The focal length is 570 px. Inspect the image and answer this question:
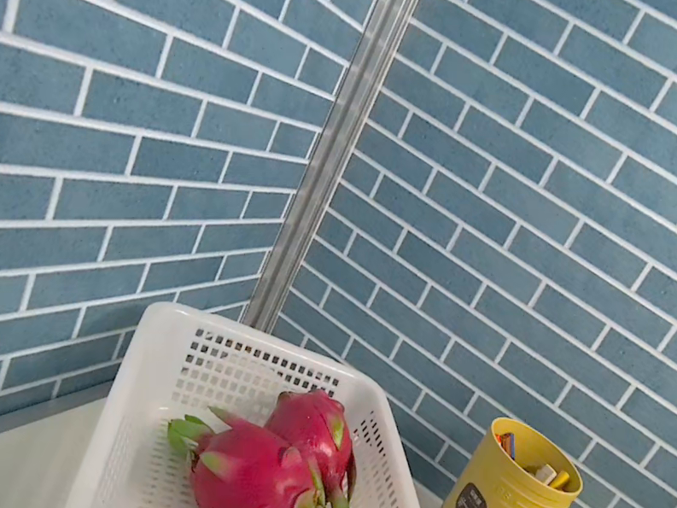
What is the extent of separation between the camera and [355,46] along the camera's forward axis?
0.73 m

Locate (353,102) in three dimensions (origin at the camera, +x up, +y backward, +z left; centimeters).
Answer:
(17.2, -75.8, -2.6)

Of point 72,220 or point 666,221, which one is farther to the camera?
point 666,221

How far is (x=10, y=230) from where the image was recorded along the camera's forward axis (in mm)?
478

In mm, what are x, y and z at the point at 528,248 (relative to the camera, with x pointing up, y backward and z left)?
(3, -682, -236)

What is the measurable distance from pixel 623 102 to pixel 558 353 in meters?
0.28

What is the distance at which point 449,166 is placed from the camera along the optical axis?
2.372 feet

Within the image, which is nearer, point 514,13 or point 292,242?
point 514,13

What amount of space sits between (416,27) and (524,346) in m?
0.39

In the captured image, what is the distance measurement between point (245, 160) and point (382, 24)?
0.23m

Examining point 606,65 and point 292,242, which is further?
point 292,242

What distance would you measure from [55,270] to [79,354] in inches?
4.34

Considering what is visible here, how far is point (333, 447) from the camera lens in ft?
1.79

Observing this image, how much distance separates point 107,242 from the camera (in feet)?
1.85

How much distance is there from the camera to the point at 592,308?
25.57 inches

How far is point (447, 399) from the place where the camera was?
2.438 ft

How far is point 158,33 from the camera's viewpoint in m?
0.50

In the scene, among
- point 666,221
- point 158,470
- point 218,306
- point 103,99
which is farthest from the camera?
point 218,306

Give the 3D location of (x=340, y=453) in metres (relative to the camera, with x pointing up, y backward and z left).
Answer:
(-0.186, -0.552, -0.004)

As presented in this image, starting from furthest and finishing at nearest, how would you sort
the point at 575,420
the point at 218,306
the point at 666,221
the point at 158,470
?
the point at 218,306
the point at 575,420
the point at 666,221
the point at 158,470

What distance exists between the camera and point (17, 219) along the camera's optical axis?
480mm

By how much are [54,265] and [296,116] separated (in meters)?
0.30

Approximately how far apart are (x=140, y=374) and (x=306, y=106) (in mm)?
352
